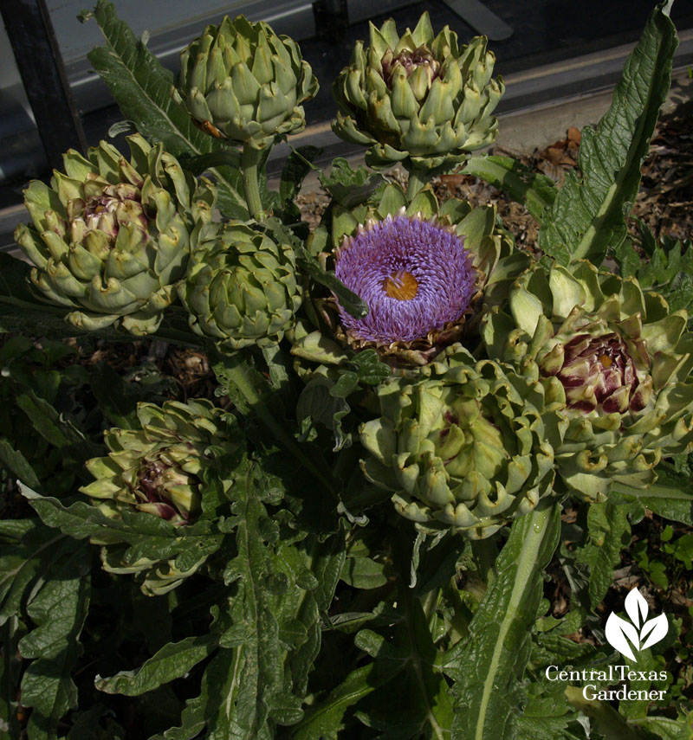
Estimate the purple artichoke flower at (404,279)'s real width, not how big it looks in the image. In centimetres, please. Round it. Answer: 7
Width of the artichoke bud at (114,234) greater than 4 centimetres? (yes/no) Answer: yes
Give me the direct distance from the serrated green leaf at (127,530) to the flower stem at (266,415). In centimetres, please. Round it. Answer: 11
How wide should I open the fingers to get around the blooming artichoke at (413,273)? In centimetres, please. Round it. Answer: 13
